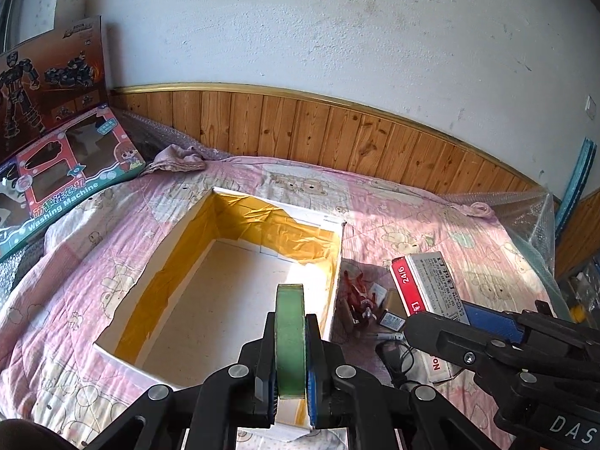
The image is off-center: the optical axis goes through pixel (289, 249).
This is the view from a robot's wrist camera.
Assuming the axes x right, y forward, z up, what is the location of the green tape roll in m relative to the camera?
(0.000, 0.093, -0.022)
